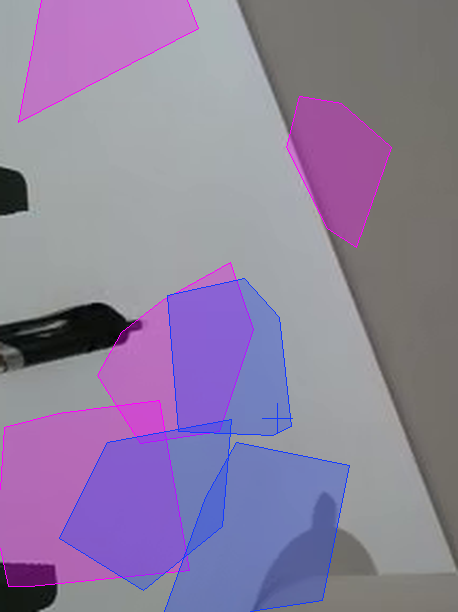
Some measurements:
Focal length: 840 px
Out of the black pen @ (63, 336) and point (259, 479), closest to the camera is the black pen @ (63, 336).
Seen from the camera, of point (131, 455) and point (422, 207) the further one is point (422, 207).
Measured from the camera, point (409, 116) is 34 cm away.
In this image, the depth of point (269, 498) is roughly 35 cm.
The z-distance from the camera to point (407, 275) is 38 cm.
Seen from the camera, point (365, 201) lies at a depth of 37 cm.
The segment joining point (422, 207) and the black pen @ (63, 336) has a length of 17 cm.
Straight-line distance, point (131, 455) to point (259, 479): 7 cm.
